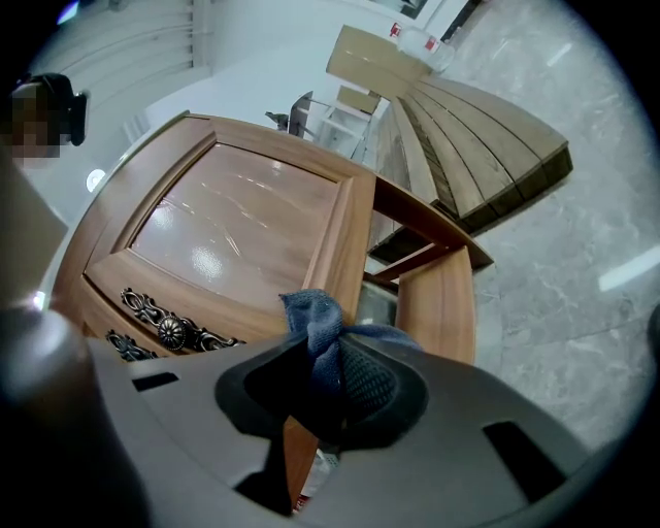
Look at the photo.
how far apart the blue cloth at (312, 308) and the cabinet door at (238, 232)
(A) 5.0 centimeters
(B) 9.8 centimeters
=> (B)
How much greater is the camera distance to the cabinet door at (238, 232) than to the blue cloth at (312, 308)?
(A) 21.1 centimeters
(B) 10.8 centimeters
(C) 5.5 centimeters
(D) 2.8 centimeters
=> (D)
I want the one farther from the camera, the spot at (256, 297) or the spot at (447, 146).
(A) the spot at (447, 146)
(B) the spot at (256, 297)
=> (A)
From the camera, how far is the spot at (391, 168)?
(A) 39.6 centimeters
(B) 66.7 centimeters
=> (B)
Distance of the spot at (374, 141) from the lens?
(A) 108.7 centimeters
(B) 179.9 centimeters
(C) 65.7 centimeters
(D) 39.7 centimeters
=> (A)
